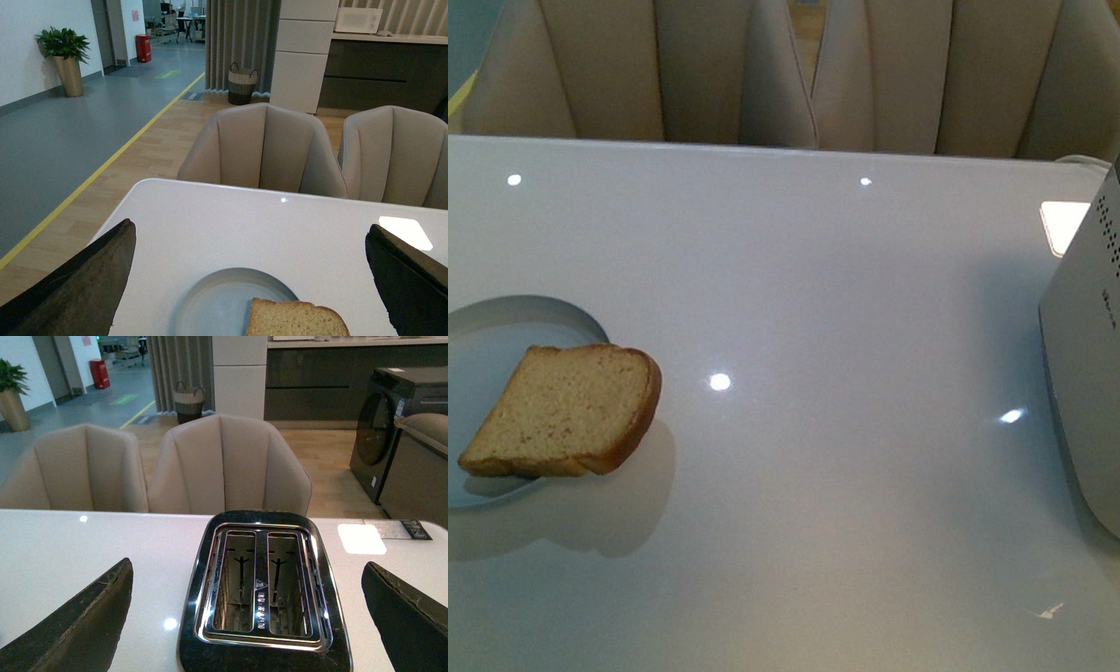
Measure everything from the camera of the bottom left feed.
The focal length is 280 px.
> What is the distance that the fingertips are from the toaster at (263, 592) (m)?
0.200
